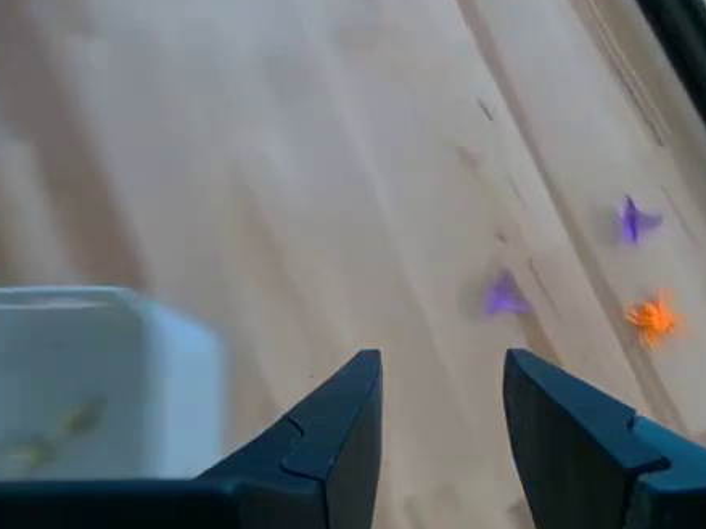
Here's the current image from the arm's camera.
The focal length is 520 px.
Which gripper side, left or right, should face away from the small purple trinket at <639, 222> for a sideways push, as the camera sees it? Left.
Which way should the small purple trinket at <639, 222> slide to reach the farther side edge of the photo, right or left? Left.
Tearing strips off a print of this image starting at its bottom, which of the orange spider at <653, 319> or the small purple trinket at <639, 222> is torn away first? The orange spider.
